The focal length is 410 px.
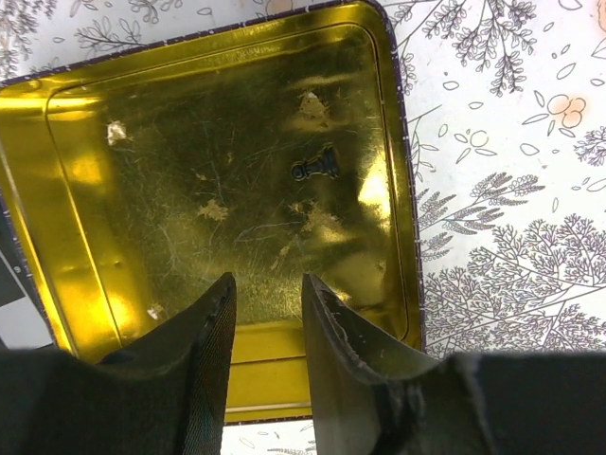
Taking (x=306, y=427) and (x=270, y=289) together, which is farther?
(x=306, y=427)

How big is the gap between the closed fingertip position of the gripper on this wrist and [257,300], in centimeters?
8.3

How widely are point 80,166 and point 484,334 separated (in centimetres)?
23.3

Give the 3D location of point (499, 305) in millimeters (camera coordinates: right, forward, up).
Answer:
(105, 228, -42)

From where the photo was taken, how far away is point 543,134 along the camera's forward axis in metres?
0.202

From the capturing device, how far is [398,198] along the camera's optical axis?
0.683ft

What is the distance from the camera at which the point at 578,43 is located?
190 millimetres

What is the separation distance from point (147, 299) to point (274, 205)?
0.093 metres

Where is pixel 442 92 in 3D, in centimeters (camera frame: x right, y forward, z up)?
(6.5, 19.8, 6.3)

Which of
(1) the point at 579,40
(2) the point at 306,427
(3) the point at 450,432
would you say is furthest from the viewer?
(2) the point at 306,427

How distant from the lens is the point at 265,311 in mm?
229

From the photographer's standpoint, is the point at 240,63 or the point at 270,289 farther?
the point at 270,289

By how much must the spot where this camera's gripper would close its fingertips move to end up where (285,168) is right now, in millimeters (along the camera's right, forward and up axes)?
(3, 58, 50)

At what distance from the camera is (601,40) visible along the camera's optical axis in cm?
18.9

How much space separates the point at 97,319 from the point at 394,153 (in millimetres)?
171

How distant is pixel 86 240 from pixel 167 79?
90 mm

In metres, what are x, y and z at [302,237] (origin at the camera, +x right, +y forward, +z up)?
(-0.001, 0.216, -0.005)

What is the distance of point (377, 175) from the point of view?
8.10 inches

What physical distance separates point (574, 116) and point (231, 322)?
18.4 cm

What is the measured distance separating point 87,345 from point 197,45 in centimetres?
15.4

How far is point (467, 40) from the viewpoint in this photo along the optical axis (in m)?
0.191

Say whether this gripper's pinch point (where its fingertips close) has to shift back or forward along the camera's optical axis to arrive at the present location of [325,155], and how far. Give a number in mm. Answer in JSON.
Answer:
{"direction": "forward", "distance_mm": 55}

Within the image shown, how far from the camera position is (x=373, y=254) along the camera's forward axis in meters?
0.217

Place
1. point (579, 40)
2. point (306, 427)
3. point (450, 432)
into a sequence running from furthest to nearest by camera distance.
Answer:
point (306, 427), point (579, 40), point (450, 432)

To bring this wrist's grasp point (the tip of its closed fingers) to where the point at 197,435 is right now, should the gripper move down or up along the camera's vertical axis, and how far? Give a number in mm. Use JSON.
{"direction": "down", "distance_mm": 17}

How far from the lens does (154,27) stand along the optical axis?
0.193 metres

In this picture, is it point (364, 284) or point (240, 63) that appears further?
point (364, 284)
